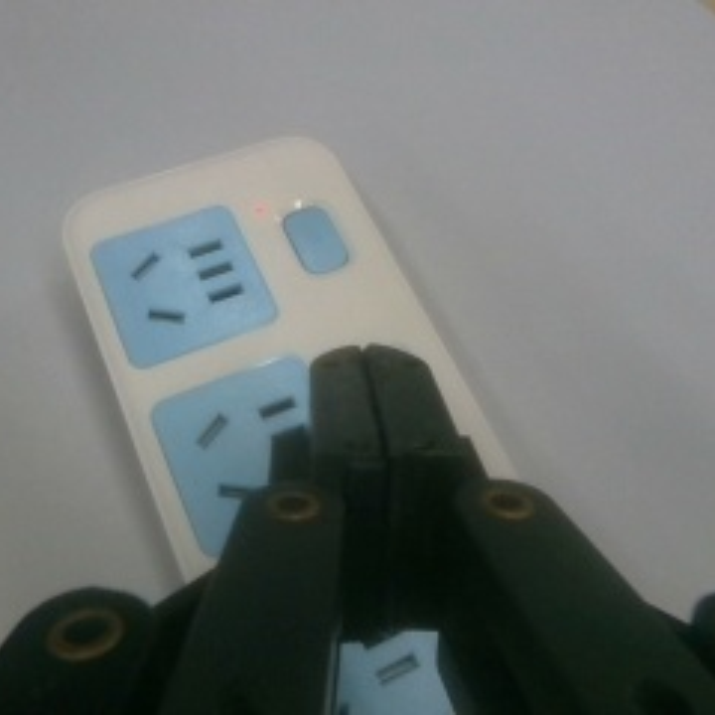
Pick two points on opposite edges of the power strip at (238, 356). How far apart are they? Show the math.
True size ~ 7.0 cm
Endpoints: (120, 397), (416, 295)
Apparent size = sqrt((416 - 120)**2 + (397 - 295)**2) = 313 px
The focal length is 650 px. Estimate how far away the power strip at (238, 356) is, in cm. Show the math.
Depth = focal length * true size / apparent size = 650 * 7.0 / 313 = 14.5 cm
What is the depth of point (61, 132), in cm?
19.7
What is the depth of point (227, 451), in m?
0.132
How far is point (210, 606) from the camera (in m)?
0.058
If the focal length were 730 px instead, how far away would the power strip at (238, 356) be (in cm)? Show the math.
Depth = focal length * true size / apparent size = 730 * 7.0 / 313 = 16.3 cm
